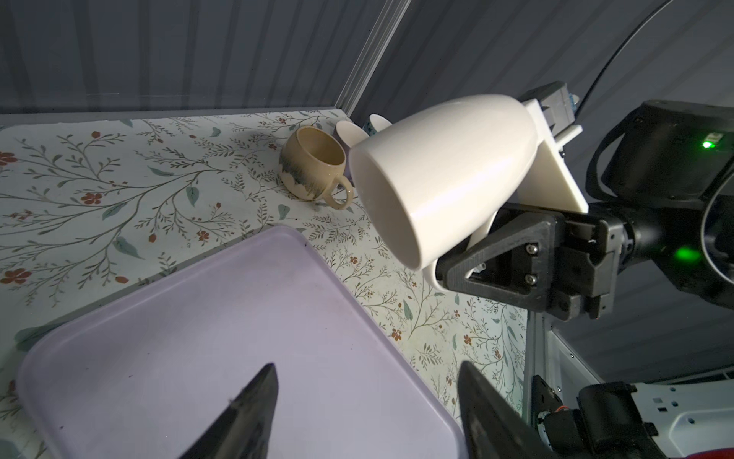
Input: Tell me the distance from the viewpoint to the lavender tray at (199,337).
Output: 252 millimetres
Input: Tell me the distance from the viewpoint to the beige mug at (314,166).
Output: 377 millimetres
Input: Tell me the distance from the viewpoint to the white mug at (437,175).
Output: 130 millimetres
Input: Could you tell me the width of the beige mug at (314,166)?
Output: 99 millimetres
